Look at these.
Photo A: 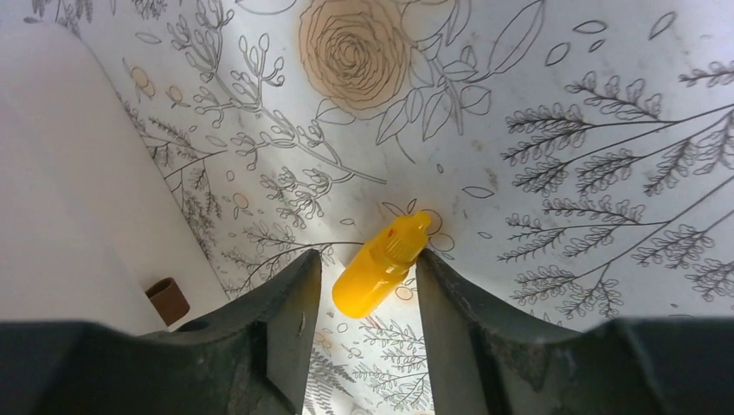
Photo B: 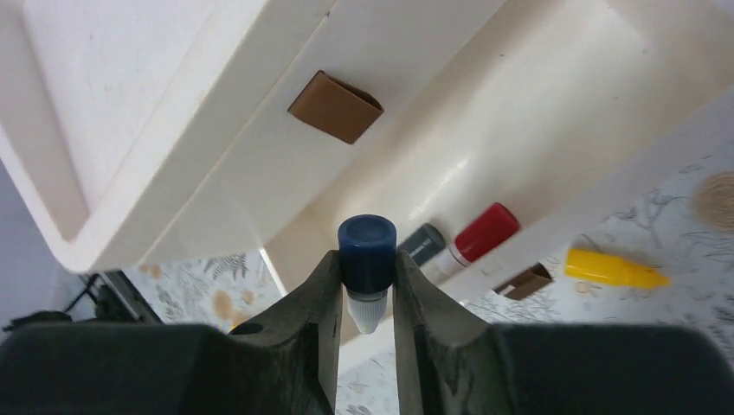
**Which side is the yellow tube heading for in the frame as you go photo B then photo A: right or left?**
left

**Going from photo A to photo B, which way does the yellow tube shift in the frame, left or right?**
right

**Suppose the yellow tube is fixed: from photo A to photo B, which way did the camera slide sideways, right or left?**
left

